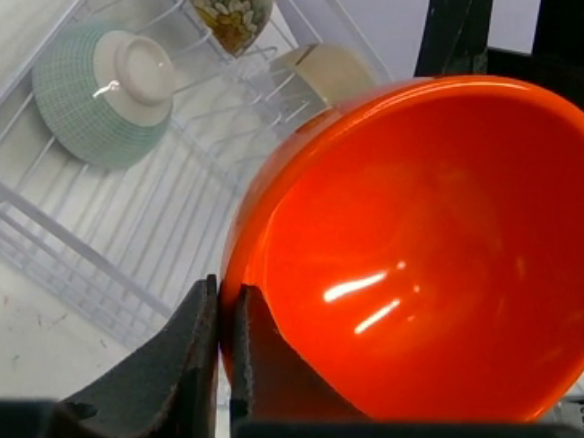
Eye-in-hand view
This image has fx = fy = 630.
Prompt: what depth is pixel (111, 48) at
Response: Approximately 16.6 inches.

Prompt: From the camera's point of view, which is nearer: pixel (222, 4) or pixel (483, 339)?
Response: Pixel (483, 339) is closest.

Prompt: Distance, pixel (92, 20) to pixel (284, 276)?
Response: Just about 16.3 inches.

